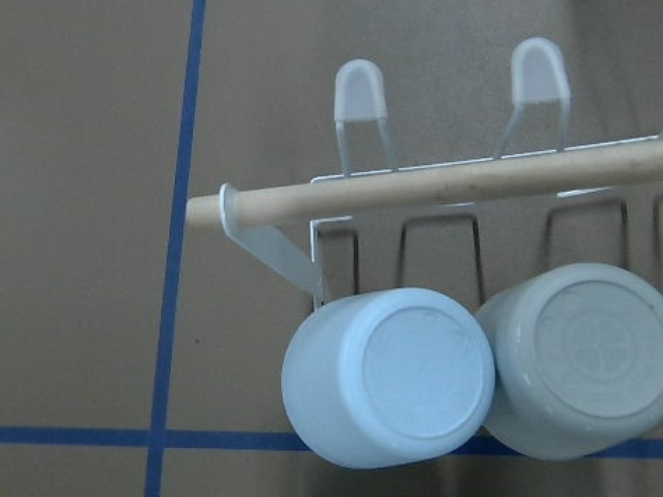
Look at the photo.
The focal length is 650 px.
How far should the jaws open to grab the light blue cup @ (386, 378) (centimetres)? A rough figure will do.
6
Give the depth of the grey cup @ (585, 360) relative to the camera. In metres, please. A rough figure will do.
0.21
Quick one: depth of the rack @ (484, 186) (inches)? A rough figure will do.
8
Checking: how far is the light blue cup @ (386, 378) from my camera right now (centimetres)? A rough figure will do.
22
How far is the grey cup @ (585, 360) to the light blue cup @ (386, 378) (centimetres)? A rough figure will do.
6
